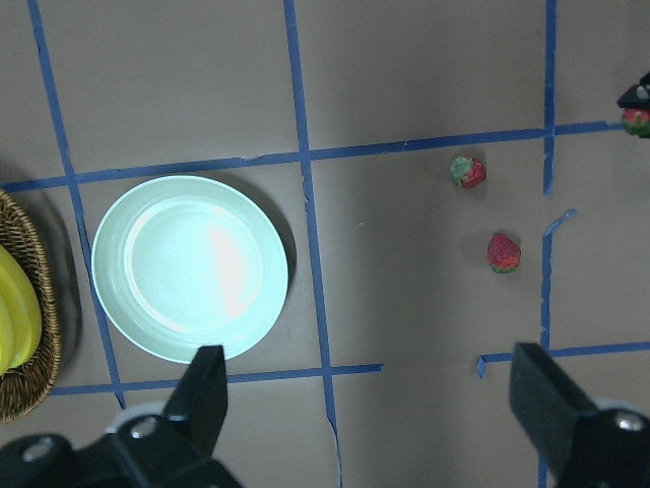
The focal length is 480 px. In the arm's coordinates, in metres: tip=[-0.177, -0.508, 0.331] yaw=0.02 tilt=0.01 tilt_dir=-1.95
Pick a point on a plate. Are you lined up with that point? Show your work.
Plate: pixel (190, 267)
Spot straight below the gripper: (353, 210)
Gap right in the image ≈ -0.168 m
Gap up in the image ≈ -0.056 m
Image right, in the arm's axes = (cos(yaw), sin(yaw)) = (cos(0.02), sin(0.02)) = (1.000, 0.020)
Image up, in the arm's axes = (-sin(yaw), cos(yaw)) = (-0.020, 1.000)
Move = gap right × image right + gap up × image up = -0.168 × (1.000, 0.020) + (-0.056) × (-0.020, 1.000) = (-0.167, -0.059) m
Target = tip + move = (-0.177, -0.508) + (-0.167, -0.059) = (-0.344, -0.567) m
Length of the move = √((-0.167)² + (-0.059)²) = 0.177 m
Lined up (within 0.02 m)? 0.177 ≥ 0.02, so no
